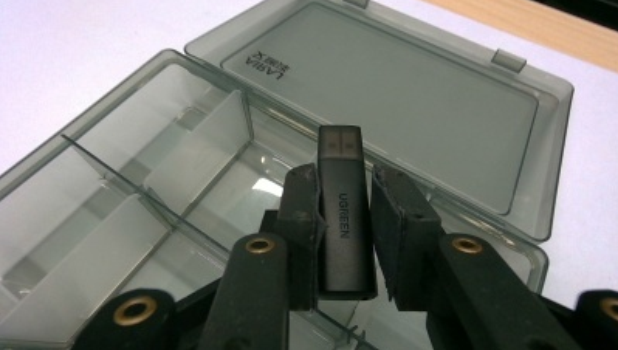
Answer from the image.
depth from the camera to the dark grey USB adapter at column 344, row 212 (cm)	9.2
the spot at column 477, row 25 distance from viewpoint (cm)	25.0
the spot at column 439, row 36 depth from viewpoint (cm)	23.1
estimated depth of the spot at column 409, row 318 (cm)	15.0
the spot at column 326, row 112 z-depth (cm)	20.1
